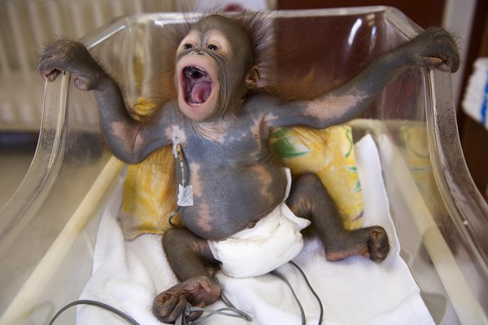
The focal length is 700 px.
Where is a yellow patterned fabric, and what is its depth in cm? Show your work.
Pixel: (285, 145)
Edges: (124, 194), (353, 162)
Apparent size = sqrt((353 - 124)^2 + (194 - 162)^2) = 231 px
Actual size ≈ 28.0 cm
Distance = focal length * actual size / apparent size = 700 * 28.0 / 231 = 84.8 cm
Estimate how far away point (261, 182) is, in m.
0.73
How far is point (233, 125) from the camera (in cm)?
71.3
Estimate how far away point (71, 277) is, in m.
0.72
